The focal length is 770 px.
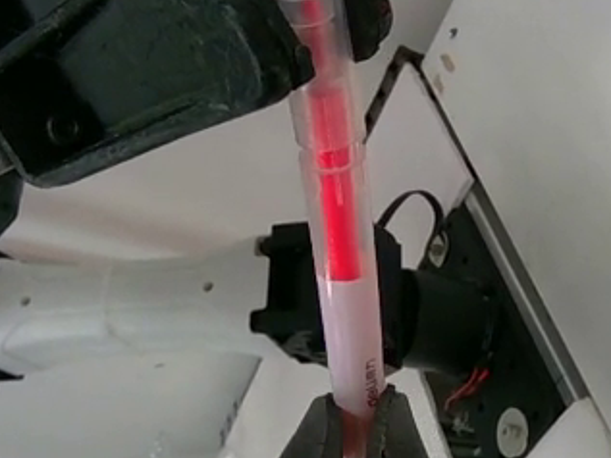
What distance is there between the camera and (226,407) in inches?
39.88

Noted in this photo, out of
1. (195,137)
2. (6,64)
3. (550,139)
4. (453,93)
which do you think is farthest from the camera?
(195,137)

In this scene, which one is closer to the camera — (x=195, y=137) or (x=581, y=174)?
(x=581, y=174)

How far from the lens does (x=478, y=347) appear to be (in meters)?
0.464

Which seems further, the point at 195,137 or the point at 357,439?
the point at 195,137

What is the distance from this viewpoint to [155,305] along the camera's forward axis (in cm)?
44.5

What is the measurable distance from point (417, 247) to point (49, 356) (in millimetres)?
282

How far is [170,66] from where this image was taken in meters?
0.118

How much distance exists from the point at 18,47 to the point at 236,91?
0.197 ft

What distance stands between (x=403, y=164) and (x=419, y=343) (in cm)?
25.0

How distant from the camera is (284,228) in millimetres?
439

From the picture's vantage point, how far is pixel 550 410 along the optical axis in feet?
1.324

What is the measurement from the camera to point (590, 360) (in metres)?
0.389

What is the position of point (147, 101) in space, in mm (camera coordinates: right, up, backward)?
(-25, 21, -131)

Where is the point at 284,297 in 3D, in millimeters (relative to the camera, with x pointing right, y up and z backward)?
(-11, -38, -424)

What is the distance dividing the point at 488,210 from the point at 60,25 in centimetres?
42.1

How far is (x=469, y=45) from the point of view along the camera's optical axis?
0.600 m

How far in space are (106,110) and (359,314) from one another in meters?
0.063

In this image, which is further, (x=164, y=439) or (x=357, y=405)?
(x=164, y=439)

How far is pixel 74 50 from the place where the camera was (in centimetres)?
14.3

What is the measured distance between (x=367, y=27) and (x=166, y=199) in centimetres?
69.9

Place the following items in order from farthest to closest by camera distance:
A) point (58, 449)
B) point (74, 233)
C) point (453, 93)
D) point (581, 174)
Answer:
point (58, 449)
point (74, 233)
point (453, 93)
point (581, 174)

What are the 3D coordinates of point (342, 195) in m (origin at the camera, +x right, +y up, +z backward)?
(0.005, 0.005, -0.110)
